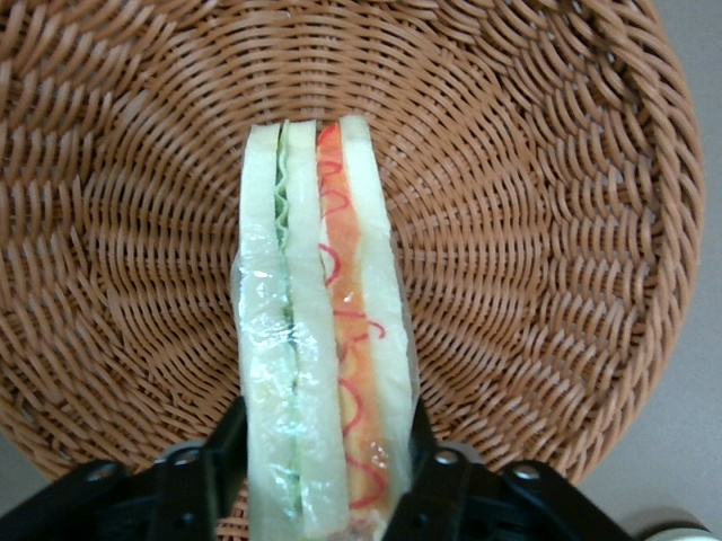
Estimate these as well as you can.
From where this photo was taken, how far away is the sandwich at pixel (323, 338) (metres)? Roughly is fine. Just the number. 0.14
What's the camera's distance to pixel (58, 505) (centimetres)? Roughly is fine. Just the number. 10
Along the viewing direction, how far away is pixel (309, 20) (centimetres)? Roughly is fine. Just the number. 18
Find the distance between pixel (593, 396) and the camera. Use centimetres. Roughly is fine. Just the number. 19
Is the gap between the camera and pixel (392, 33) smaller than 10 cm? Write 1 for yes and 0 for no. 0
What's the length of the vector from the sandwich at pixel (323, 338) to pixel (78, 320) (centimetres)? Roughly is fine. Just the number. 14
